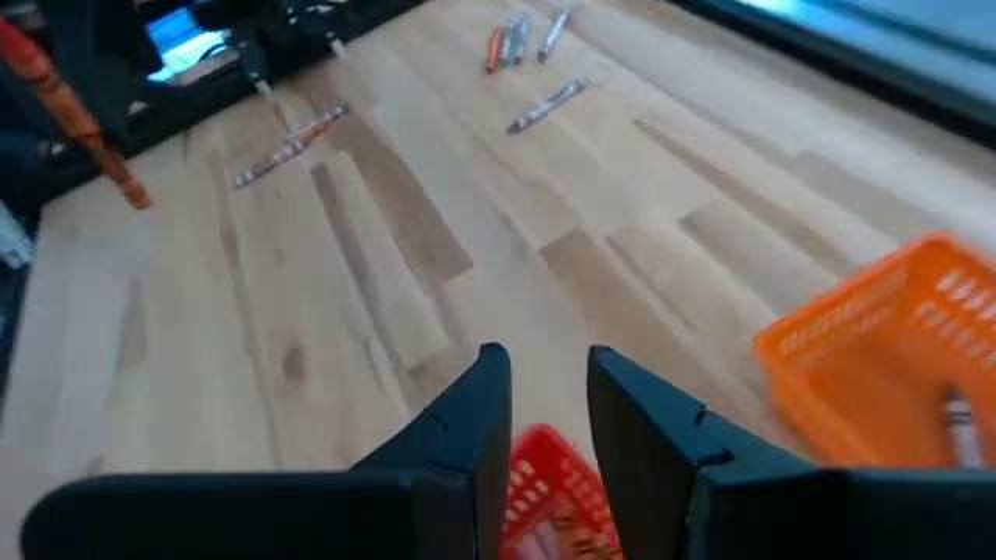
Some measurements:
How much reach is still needed along the approach axis to get level with the grey crayon at (576, 86)?
=> approx. 0.415 m
Estimate the sideways and vertical offset of the grey crayon at (576, 86) from the gripper's line of sight.
=> right: 0.053 m and up: 0.060 m
Please tell me how far I should go up or down in the gripper's own frame to center on the orange crayon at (28, 61).
=> up: 0.065 m
Would a 0.07 m advance of the TCP along its approach vector fall short of the orange basket at (887, 341)? Yes or no?
=> yes
The orange basket at (887, 341), left of the hand or right of it?
=> right
How far to the side of the end effector does the orange crayon at (28, 61) lie?
=> left: 0.165 m
